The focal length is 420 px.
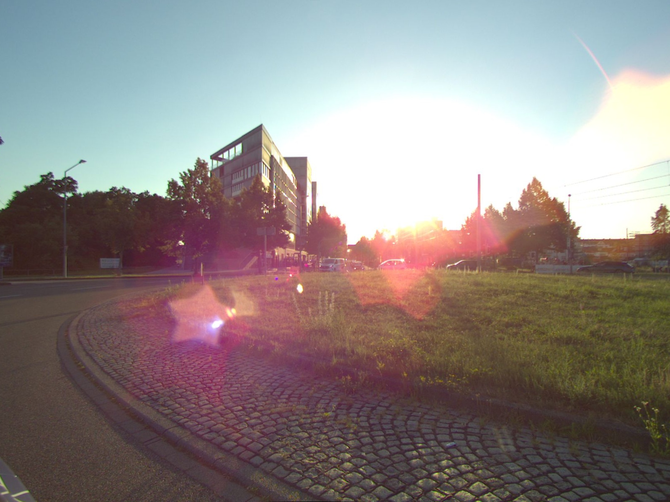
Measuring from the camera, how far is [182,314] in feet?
30.2

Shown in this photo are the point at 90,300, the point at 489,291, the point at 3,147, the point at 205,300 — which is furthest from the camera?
the point at 3,147

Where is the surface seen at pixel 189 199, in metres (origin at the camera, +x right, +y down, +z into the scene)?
(-16.09, -5.53, 45.34)

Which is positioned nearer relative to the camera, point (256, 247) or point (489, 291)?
point (489, 291)

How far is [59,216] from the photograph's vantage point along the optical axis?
6603 cm

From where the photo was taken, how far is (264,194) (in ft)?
183

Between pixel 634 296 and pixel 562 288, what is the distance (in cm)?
232

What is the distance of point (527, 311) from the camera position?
880cm

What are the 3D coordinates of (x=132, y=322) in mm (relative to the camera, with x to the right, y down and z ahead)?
(-4390, 1508, 8863)

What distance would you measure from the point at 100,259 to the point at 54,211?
47.3 feet

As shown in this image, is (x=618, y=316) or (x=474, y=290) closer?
(x=618, y=316)

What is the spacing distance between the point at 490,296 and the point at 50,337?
10.7 metres

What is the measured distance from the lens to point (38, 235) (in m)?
48.0

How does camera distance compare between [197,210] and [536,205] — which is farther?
[536,205]

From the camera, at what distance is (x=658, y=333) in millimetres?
6198

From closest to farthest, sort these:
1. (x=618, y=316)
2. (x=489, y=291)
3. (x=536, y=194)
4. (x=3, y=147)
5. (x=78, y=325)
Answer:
(x=618, y=316) < (x=78, y=325) < (x=489, y=291) < (x=3, y=147) < (x=536, y=194)

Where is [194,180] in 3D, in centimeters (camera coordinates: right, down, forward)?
(-1614, -785, 4722)

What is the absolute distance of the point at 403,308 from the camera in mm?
9547

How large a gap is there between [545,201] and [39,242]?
7268 centimetres

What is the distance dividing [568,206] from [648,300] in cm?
5410

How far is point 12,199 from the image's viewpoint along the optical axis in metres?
59.2

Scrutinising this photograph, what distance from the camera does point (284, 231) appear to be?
5489cm

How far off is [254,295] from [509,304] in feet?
24.3
